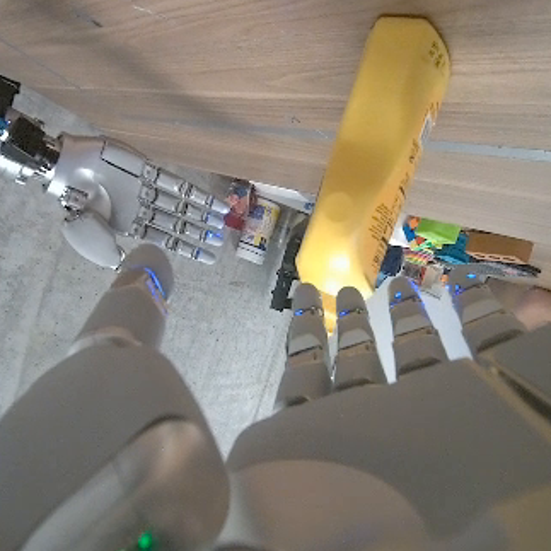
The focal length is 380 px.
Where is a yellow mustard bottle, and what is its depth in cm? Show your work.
Pixel: (376, 152)
Edge pixels: (327, 160), (408, 187)
Size in the image = sqrt((408 - 327)^2 + (187 - 160)^2) = 85 px
Real size ≈ 5.4 cm
Distance from the camera = focal length * real size / size in the image = 380 * 5.4 / 85 = 24.1 cm
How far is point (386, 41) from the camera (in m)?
0.224
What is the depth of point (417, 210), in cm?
58.1
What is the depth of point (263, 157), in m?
0.621
